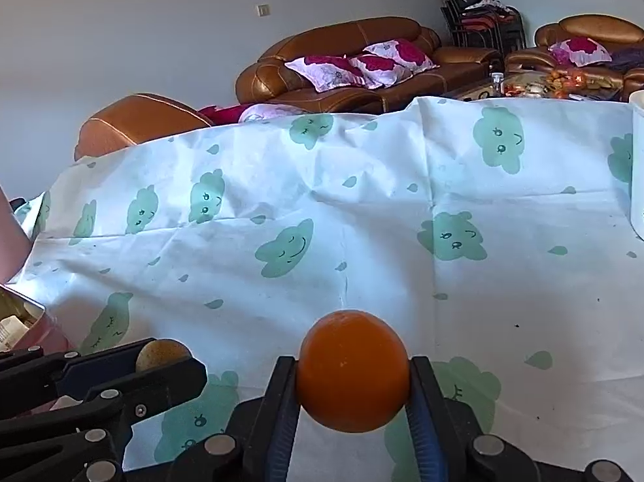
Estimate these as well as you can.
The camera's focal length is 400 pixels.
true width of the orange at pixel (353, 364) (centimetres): 3
